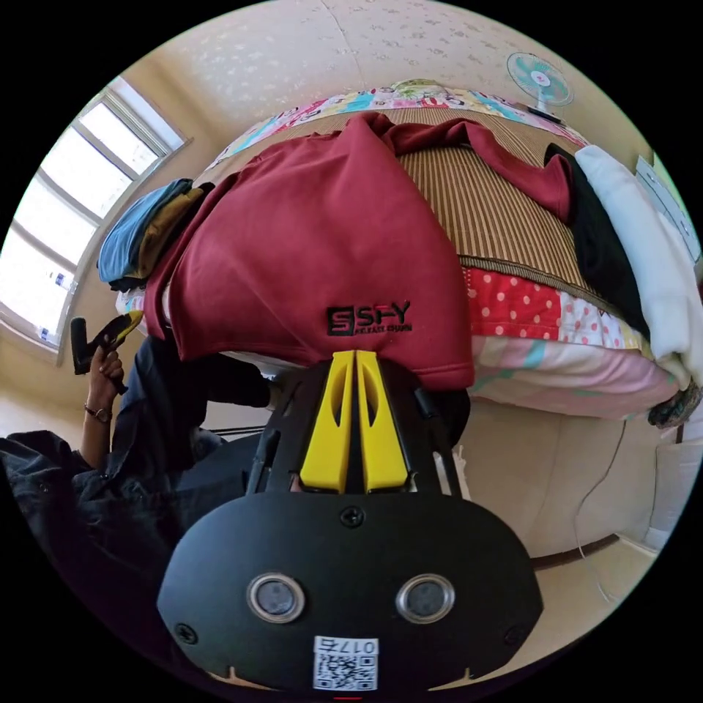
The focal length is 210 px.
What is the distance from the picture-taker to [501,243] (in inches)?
8.45

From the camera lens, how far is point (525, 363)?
8.86 inches

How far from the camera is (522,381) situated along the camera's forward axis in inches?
11.34

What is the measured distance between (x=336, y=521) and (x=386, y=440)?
0.115 ft

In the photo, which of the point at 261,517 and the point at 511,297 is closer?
the point at 261,517

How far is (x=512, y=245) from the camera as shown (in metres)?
0.210

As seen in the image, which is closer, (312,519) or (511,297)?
(312,519)

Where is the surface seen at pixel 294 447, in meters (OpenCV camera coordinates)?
(-0.021, 0.031, 0.068)

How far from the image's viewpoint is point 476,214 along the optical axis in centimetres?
23.7

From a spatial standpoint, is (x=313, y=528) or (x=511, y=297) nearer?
(x=313, y=528)

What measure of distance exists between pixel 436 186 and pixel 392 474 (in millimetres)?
429

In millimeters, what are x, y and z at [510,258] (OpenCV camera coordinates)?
(211, -134, 206)

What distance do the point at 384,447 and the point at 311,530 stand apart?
0.038 meters

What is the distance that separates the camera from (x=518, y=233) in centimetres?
21.3

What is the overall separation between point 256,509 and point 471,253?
31.1cm

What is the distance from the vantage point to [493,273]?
0.692ft

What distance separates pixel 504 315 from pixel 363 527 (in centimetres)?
26.9

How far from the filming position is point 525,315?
20.3 centimetres

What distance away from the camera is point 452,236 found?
23.5cm

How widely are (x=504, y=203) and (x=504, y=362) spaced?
0.907 ft

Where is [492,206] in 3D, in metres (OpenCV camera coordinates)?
(0.234, -0.255, 0.236)
